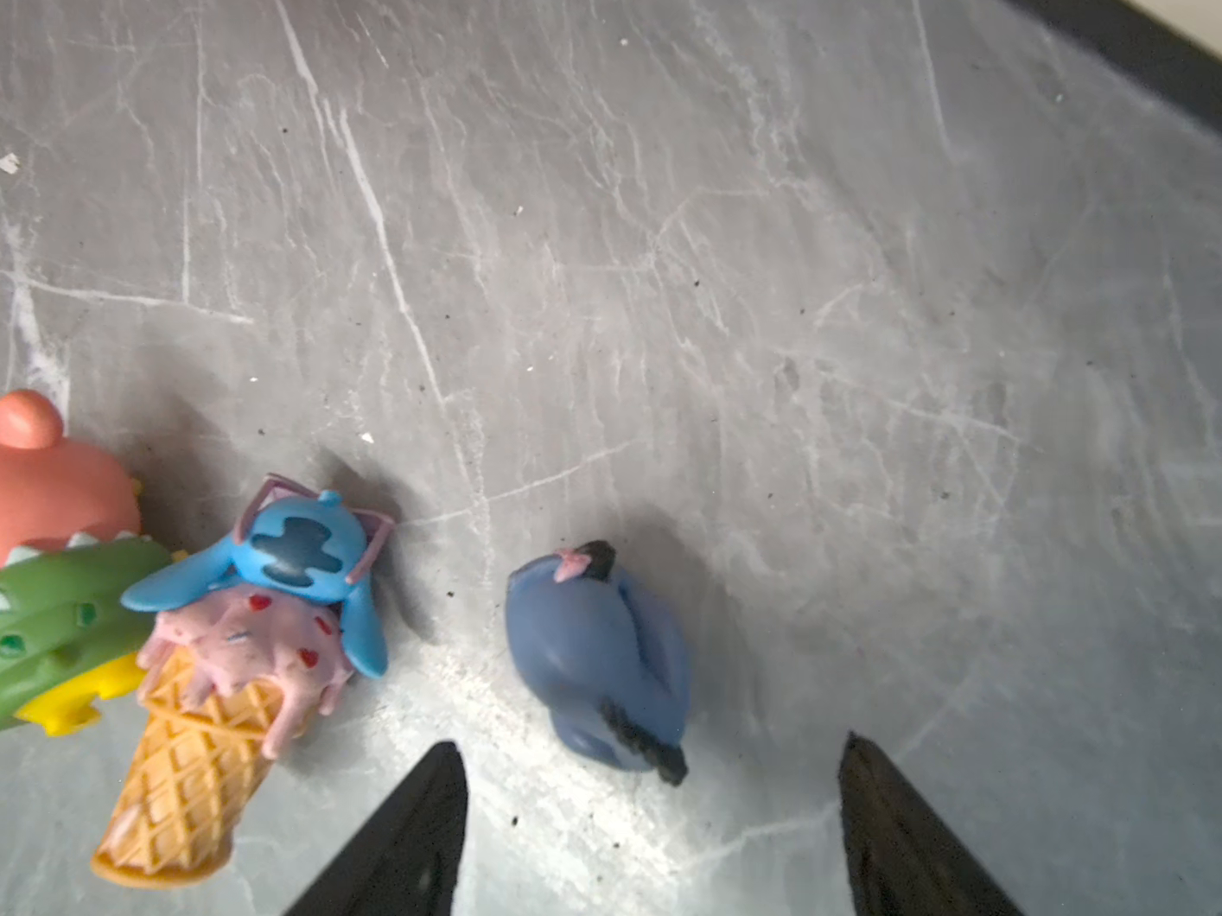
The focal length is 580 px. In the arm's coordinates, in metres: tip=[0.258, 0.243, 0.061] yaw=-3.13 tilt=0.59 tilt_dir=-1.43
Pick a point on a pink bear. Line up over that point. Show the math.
Pink bear: pixel (12, 512)
Going straight down, the gripper lands at: (653, 726)
Offset right in the image ≈ -0.134 m
Offset up in the image ≈ 0.039 m
Image right, in the arm's axes = (cos(yaw), sin(yaw)) = (cos(-3.13), sin(-3.13)) = (-1.000, -0.012)
Image up, in the arm's axes = (-sin(yaw), cos(yaw)) = (0.012, -1.000)
Move = offset right × image right + offset up × image up = -0.134 × (-1.000, -0.012) + 0.039 × (0.012, -1.000) = (0.134, -0.037) m
Target = tip + move = (0.258, 0.243) + (0.134, -0.037) = (0.392, 0.206) m
Distance to move = √(0.134² + (-0.037)²) = 0.139 m
Lined up before the move (within 0.02 m)? 0.139 ≥ 0.02, so no
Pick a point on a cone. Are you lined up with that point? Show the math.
Cone: pixel (263, 628)
Going straight down, the gripper lands at: (653, 726)
Offset right in the image ≈ -0.081 m
Offset up in the image ≈ 0.016 m
Image right, in the arm's axes = (cos(yaw), sin(yaw)) = (cos(-3.13), sin(-3.13)) = (-1.000, -0.012)
Image up, in the arm's axes = (-sin(yaw), cos(yaw)) = (0.012, -1.000)
Move = offset right × image right + offset up × image up = -0.081 × (-1.000, -0.012) + 0.016 × (0.012, -1.000) = (0.081, -0.015) m
Target = tip + move = (0.258, 0.243) + (0.081, -0.015) = (0.339, 0.228) m
Distance to move = √(0.081² + (-0.015)²) = 0.082 m
Lined up (within 0.02 m)? 0.082 ≥ 0.02, so no
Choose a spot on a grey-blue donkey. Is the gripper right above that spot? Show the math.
Grey-blue donkey: pixel (604, 654)
Going straight down, the gripper lands at: (653, 726)
Offset right in the image ≈ -0.009 m
Offset up in the image ≈ 0.013 m
Image right, in the arm's axes = (cos(yaw), sin(yaw)) = (cos(-3.13), sin(-3.13)) = (-1.000, -0.012)
Image up, in the arm's axes = (-sin(yaw), cos(yaw)) = (0.012, -1.000)
Move = offset right × image right + offset up × image up = -0.009 × (-1.000, -0.012) + 0.013 × (0.012, -1.000) = (0.009, -0.013) m
Target = tip + move = (0.258, 0.243) + (0.009, -0.013) = (0.267, 0.230) m
Distance to move = √(0.009² + (-0.013)²) = 0.016 m
Lined up (within 0.02 m)? 0.016 < 0.02, so yes
